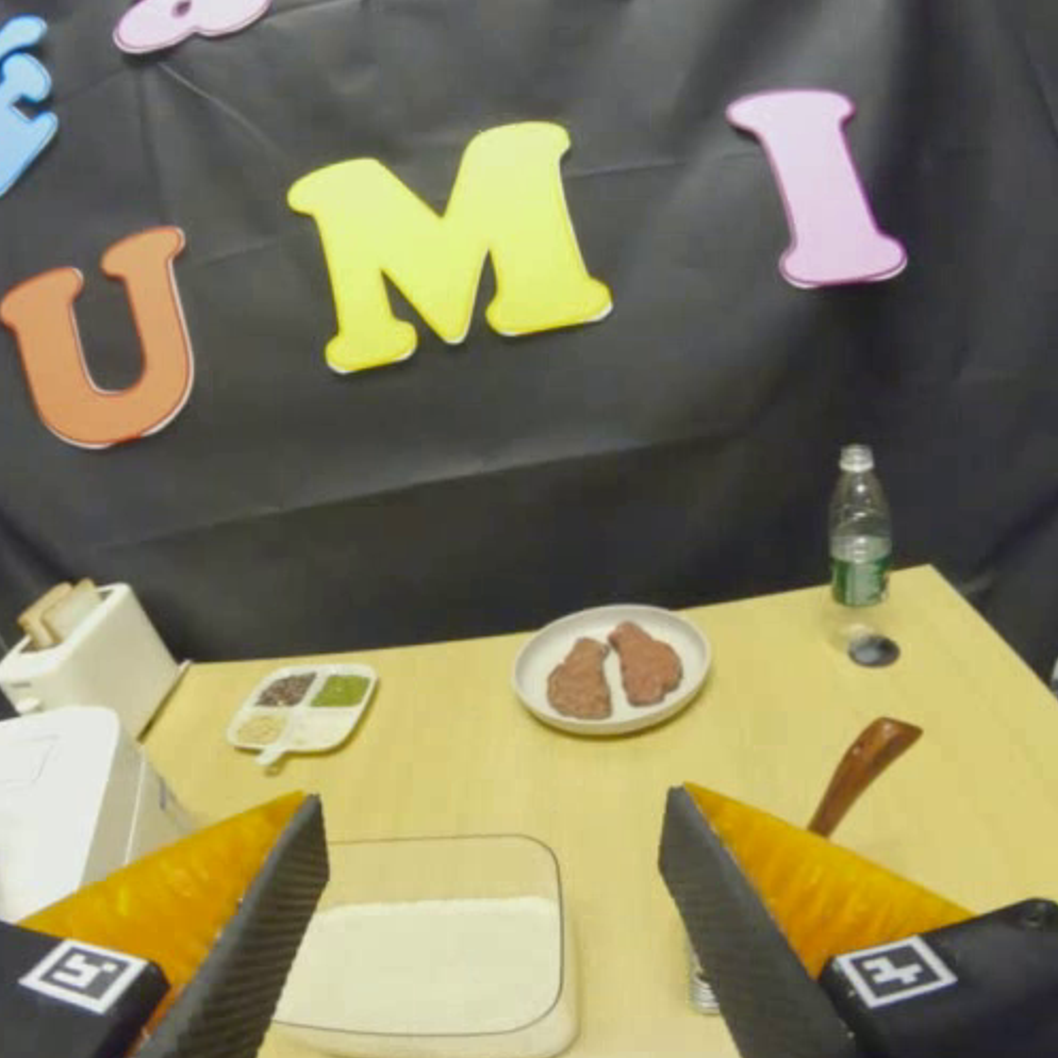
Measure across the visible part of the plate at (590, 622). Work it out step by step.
Real span ≈ 20.3 cm
Opposite edges: (514, 670), (709, 670)
Span in pixels = 709 - 514 = 195 px
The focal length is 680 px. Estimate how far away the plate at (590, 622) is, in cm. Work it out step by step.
Depth = focal length × real span / span in pixels = 680 × 20.3 / 195 = 70.8 cm
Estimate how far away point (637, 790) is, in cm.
51.8
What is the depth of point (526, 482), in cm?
83.7
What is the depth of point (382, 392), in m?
0.825
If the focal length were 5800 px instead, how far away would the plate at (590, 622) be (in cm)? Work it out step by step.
Depth = focal length × real span / span in pixels = 5800 × 20.3 / 195 = 603.8 cm
